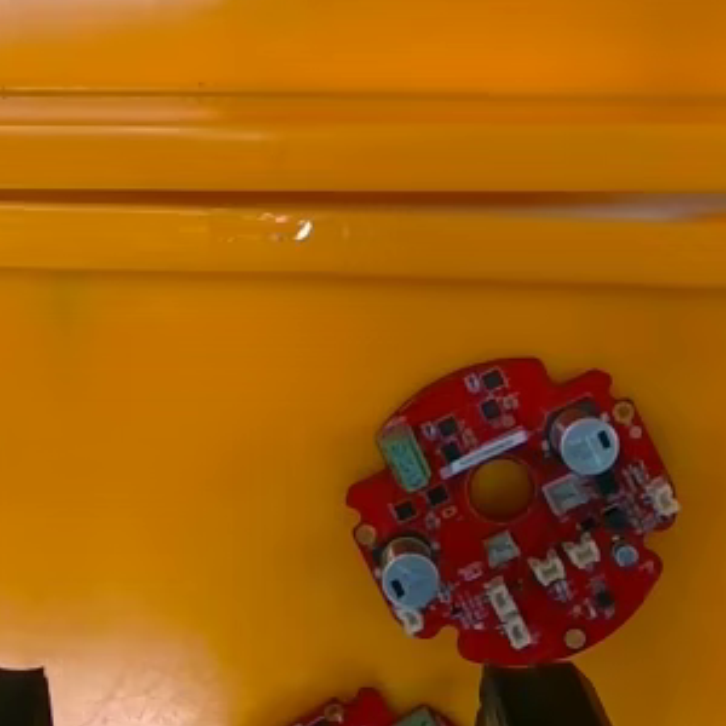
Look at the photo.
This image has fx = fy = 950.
Q1. How wide does the red circuit board near column 574, row 565 measure?
A1. Around 8.9 centimeters

